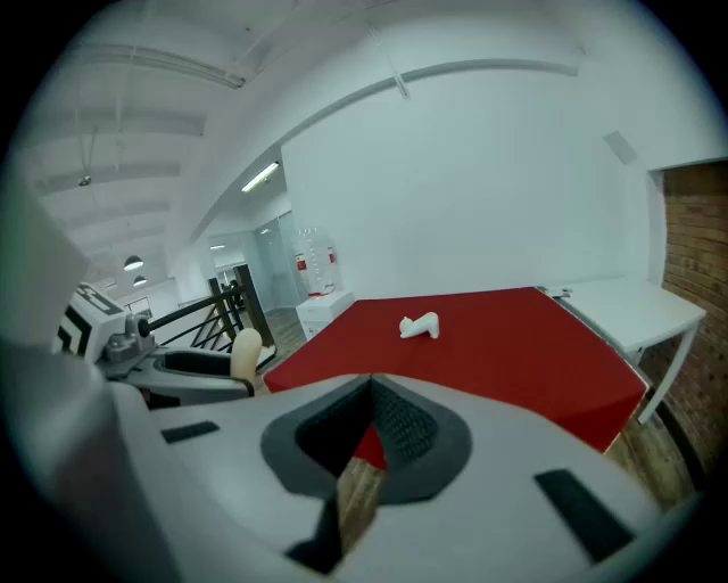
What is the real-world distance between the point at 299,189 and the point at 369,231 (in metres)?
0.65

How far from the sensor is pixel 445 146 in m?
0.72

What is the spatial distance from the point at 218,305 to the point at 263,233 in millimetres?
2263

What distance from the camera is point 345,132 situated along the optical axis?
88.6cm

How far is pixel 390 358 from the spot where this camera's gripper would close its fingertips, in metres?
0.49

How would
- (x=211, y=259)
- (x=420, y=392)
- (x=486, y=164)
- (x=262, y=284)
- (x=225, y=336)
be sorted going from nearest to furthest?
(x=420, y=392) < (x=486, y=164) < (x=225, y=336) < (x=211, y=259) < (x=262, y=284)

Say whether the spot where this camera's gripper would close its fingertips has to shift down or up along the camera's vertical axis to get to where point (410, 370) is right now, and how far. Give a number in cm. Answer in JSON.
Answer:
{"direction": "down", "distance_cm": 18.7}

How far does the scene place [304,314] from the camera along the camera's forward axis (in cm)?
107.1

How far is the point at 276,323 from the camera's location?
3.36m

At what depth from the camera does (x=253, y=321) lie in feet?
6.58

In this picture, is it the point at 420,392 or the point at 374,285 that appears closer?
the point at 420,392

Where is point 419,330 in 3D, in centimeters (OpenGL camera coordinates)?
(20.1, -15.8, -63.3)

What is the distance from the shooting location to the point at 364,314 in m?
0.95

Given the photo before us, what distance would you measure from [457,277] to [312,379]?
2.923ft

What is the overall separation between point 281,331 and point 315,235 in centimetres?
255.2

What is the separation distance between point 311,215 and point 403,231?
67.9 centimetres

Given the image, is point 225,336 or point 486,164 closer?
point 486,164

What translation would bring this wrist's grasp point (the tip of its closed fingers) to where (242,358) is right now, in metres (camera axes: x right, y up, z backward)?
(-0.103, -0.008, -0.021)

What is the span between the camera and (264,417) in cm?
4.8

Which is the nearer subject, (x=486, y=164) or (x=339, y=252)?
(x=486, y=164)

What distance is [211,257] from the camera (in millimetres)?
3286

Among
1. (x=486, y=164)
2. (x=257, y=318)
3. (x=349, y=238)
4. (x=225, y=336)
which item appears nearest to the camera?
(x=486, y=164)

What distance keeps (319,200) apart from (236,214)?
4289mm

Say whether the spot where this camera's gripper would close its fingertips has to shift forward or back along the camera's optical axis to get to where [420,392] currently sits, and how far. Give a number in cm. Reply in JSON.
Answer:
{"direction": "back", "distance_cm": 2.5}

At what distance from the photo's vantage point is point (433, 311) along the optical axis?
79.9cm

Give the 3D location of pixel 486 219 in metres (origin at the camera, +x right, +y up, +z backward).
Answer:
(0.635, 0.375, -0.770)

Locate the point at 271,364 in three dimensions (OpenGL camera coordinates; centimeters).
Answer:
(-125.0, -98.8, -198.3)
